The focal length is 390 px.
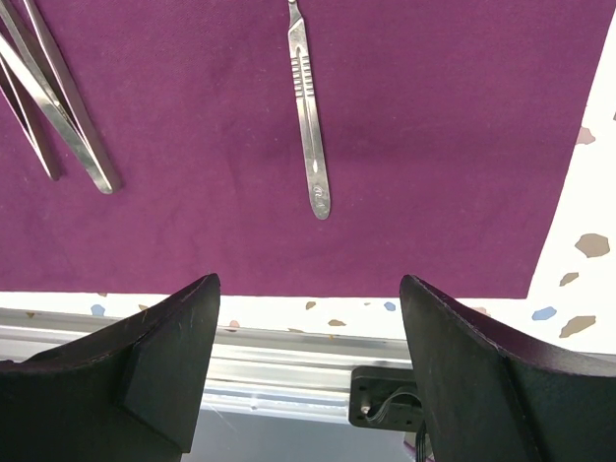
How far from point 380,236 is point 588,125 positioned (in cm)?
12.1

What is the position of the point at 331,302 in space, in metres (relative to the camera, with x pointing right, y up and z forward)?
(0.016, -0.051, 0.274)

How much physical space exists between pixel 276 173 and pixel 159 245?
0.10m

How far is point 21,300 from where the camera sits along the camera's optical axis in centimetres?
31.5

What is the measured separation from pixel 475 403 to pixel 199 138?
0.19 m

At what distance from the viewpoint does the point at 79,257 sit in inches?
10.92

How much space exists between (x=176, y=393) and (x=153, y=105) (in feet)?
0.53

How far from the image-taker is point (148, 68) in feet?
0.65

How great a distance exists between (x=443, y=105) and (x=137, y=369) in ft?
0.58

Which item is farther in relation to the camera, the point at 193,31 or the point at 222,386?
the point at 222,386

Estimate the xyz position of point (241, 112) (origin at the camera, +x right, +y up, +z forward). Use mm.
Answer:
(-35, 62, 206)

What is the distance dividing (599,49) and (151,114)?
0.22m

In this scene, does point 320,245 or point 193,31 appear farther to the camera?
point 320,245

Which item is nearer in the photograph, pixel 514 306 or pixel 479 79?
pixel 479 79

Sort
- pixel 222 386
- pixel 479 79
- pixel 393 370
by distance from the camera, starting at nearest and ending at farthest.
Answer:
pixel 479 79 → pixel 393 370 → pixel 222 386

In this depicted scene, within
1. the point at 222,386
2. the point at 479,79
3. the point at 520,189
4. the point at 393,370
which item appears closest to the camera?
the point at 479,79

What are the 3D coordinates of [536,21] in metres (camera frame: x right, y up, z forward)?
(0.100, 0.092, 0.168)

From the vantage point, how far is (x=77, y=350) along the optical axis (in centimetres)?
7.6

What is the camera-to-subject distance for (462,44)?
6.94 inches

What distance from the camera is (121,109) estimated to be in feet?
0.70

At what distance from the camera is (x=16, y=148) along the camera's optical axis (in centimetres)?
23.4

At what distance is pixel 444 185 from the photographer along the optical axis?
214 millimetres

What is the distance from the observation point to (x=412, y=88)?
189mm
